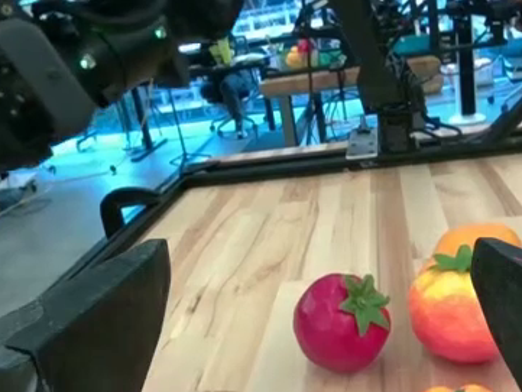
To point the jaws dead-on at the green leafy cap at [365, 301], how much should they move horizontally and vertically in the gripper's frame? In inches, please. Roughly is fine. Digits only. Positive means left and down.
(-2, 5)

To point the jaws dead-on at the red fruit at [341, 323], how much should they move horizontally and vertically in the gripper's frame? In inches, please. Roughly is fine. Digits only. Count left and down as positive.
(-1, 6)

The red fruit at [341, 323]: how far in front of the fingers, along the direction the hand points? In inches, please. Roughly is fine. Digits only.
6

How far does the hand have to reach forward to get level with the green leafy cap at [365, 301]? In inches, please. Roughly is fine. Digits only.
7

